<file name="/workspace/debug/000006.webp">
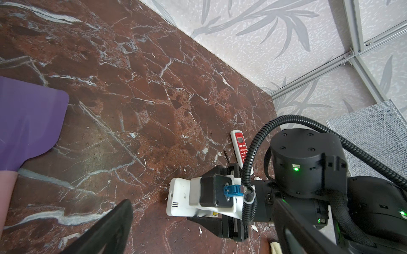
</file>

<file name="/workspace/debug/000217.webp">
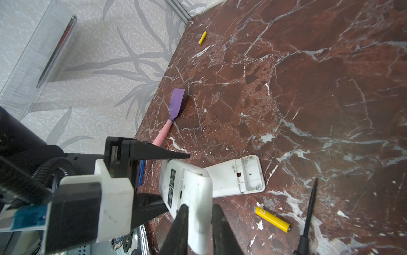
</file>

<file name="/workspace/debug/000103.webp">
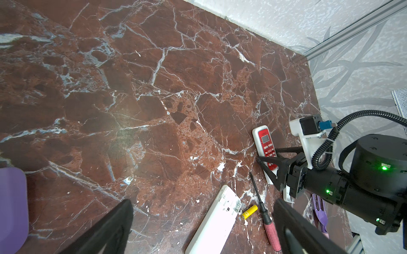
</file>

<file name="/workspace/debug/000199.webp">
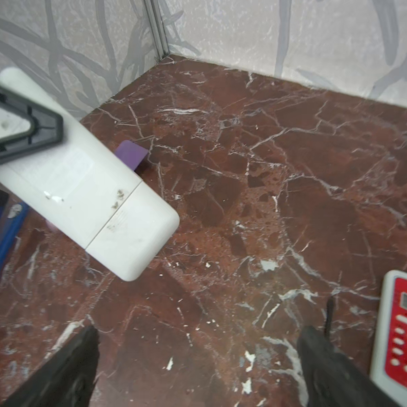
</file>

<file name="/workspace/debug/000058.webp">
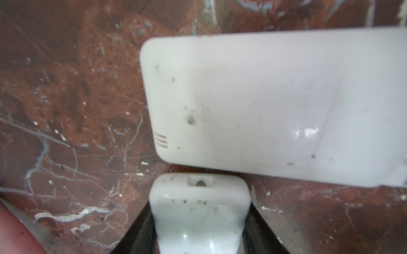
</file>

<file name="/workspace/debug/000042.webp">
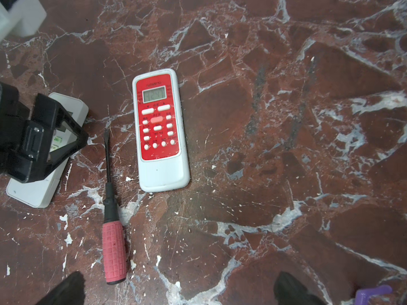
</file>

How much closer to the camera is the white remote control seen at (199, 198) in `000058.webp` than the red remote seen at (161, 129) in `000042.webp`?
5.4 inches.

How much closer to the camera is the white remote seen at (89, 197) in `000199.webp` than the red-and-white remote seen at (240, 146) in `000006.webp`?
11.9 inches.

